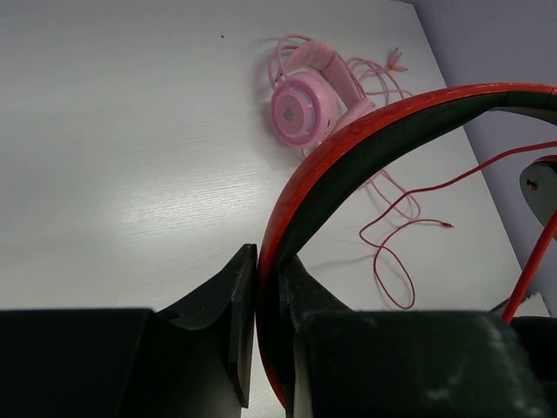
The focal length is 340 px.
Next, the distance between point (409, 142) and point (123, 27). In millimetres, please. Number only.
481
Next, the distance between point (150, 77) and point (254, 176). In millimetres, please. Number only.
190
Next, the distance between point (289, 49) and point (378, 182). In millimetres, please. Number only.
268
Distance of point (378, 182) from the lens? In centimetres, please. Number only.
59.5
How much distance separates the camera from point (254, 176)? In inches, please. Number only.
19.0
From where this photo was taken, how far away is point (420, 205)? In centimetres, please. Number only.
63.1
